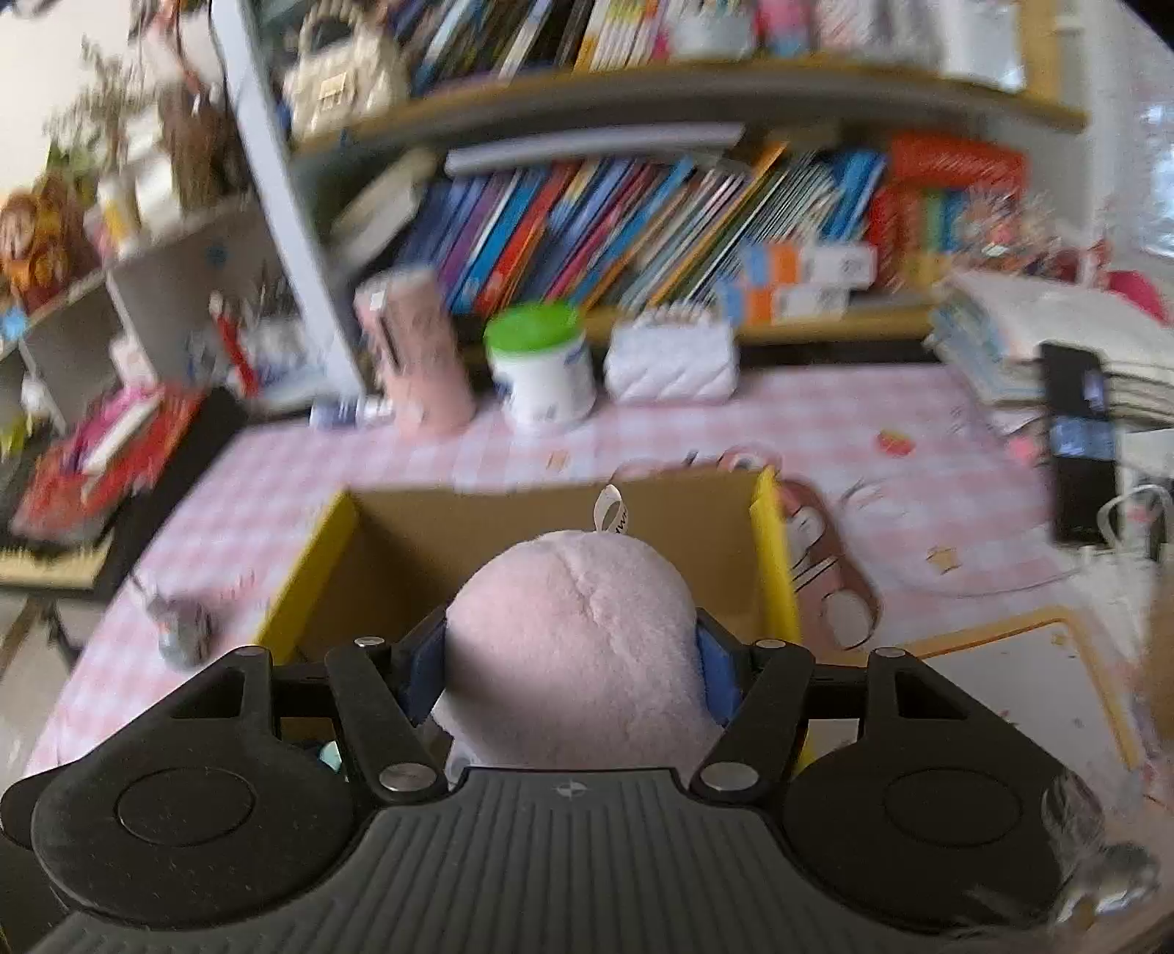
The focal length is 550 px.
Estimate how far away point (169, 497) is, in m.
0.56
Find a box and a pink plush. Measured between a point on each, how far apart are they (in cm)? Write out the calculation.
Box: pixel (385, 558), depth: about 34.0 cm
Pink plush: pixel (572, 664), depth: about 10.6 cm
Difference in the image plane: about 11.8 cm
Depth difference = 34.0 - 10.6 = 23.4 cm
Total distance = sqrt(difference in the image plane^2 + depth difference^2) = sqrt(11.8^2 + 23.4^2) = 26.2 cm
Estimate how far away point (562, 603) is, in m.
0.11
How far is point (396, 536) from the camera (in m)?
0.33
